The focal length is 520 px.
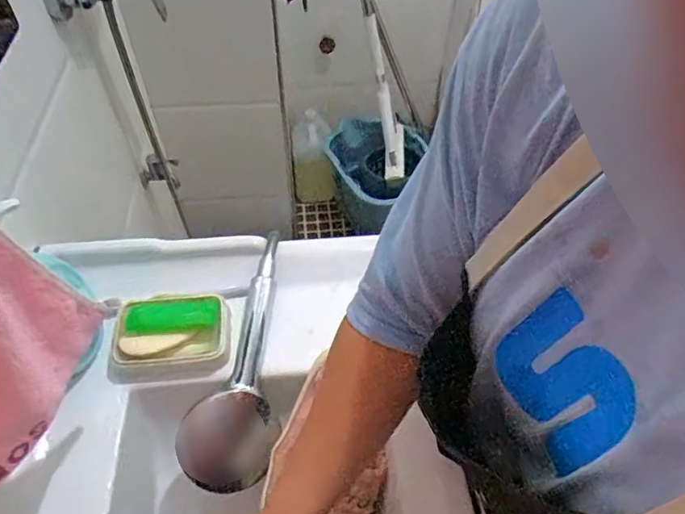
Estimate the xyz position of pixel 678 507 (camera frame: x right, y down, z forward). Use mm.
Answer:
(127, 95, 195)

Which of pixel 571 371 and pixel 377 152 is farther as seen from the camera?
pixel 377 152

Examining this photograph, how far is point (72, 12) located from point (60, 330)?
0.535 meters

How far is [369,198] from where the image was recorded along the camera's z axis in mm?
1565

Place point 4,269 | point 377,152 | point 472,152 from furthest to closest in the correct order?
point 377,152
point 4,269
point 472,152

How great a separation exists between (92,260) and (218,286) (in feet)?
0.497

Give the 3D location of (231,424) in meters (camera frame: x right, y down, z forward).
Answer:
(-0.119, 0.179, 0.549)

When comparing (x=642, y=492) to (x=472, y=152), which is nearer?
(x=642, y=492)

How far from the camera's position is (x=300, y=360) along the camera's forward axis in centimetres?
59.0

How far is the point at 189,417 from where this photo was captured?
1.729 feet

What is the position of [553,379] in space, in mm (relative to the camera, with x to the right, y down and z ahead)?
(108, 63, 263)

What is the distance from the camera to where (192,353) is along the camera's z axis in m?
0.568

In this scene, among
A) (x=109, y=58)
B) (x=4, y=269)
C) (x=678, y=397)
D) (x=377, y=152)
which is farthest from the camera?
(x=377, y=152)

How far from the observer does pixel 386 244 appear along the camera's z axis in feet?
1.265

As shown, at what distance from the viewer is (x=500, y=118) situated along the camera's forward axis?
0.874ft

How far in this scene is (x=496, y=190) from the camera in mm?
284

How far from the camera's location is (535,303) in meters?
0.261

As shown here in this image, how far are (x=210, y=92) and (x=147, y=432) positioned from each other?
0.904 metres

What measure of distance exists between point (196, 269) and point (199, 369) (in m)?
0.132

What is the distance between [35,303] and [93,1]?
21.13 inches

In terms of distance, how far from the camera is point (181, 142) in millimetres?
1305

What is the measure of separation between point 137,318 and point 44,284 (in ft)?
0.599

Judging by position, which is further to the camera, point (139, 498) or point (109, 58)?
point (109, 58)
